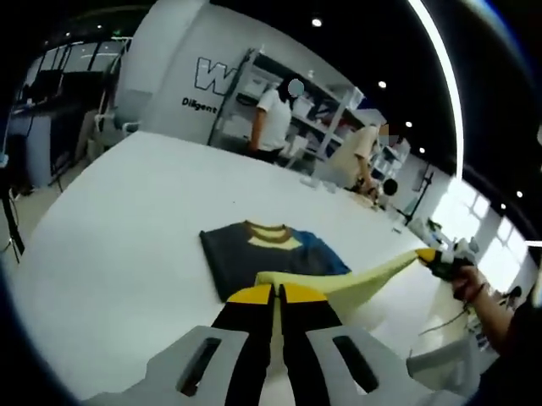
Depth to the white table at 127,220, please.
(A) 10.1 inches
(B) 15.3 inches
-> (A)
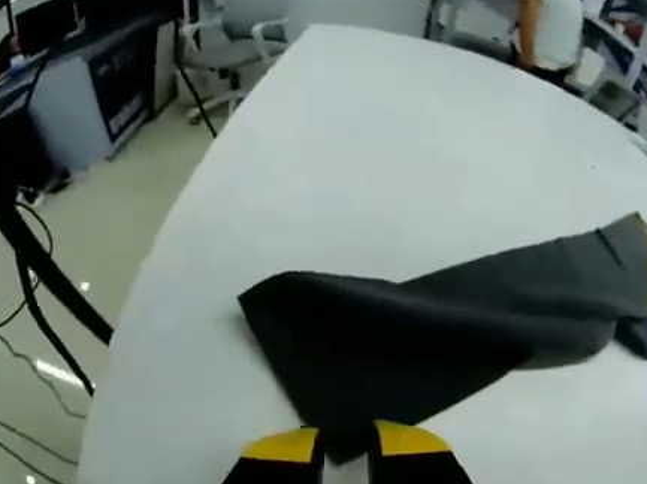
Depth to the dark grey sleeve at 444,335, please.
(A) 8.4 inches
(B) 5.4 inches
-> (B)
